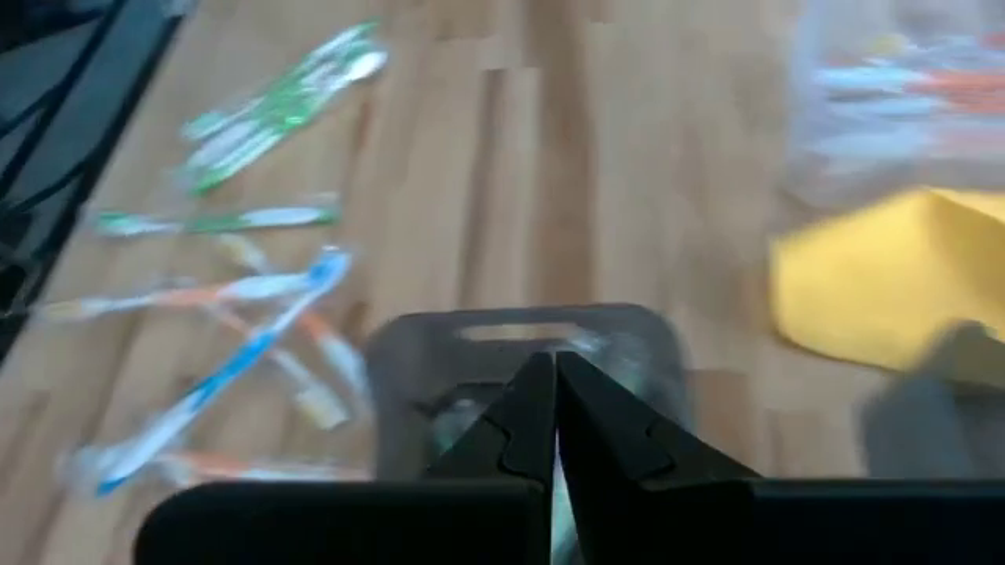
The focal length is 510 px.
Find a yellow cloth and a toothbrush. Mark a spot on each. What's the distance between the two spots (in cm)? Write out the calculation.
Yellow cloth: pixel (891, 272), depth ~ 27.0 cm
Toothbrush: pixel (137, 449), depth ~ 27.3 cm
Difference across the image ~ 41.8 cm
Depth difference = 27.3 - 27.0 = 0.3 cm
Total distance = sqrt(difference across the image**2 + depth difference**2) = sqrt(41.8**2 + 0.3**2) = 41.8 cm
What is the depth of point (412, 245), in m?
0.344
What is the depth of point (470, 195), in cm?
35.7
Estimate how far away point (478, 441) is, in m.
0.066
